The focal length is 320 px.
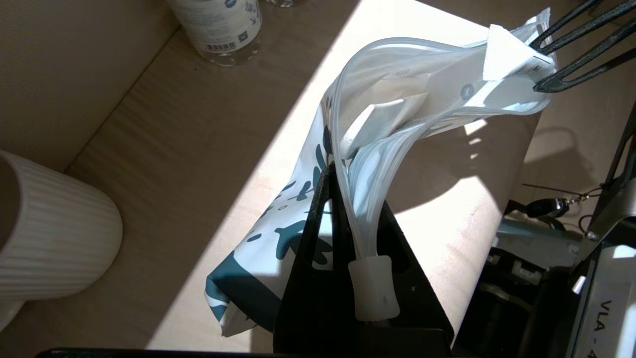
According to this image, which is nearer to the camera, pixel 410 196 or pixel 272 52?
pixel 410 196

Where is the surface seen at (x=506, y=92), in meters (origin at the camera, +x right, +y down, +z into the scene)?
(0.085, -0.041, 0.144)

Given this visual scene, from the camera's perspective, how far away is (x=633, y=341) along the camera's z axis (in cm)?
28.5

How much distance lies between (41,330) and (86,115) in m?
0.176

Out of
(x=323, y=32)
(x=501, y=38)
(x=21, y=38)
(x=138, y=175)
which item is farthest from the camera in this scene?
(x=323, y=32)

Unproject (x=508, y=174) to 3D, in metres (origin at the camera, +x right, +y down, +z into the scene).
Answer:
(0.166, -0.008, 0.276)

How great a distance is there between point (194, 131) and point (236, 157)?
0.160ft

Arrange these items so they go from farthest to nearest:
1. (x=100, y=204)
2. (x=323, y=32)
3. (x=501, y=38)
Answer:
(x=323, y=32) > (x=100, y=204) > (x=501, y=38)

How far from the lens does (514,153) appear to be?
281 millimetres

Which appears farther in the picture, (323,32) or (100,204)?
(323,32)

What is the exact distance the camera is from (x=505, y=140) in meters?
0.281

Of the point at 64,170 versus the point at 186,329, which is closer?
the point at 186,329

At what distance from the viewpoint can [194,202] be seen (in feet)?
0.898

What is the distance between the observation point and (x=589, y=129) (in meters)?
1.105

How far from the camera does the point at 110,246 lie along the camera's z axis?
25.0 centimetres

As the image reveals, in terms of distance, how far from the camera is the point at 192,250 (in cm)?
26.2

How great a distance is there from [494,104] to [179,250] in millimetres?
243

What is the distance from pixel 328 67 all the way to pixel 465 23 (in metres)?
0.145

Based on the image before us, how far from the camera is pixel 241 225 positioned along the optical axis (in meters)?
0.266

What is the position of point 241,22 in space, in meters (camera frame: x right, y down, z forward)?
(-0.063, -0.133, 0.265)

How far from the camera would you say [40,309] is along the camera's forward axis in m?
0.253

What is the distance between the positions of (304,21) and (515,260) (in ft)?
2.501

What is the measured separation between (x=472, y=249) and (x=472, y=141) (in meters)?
0.093
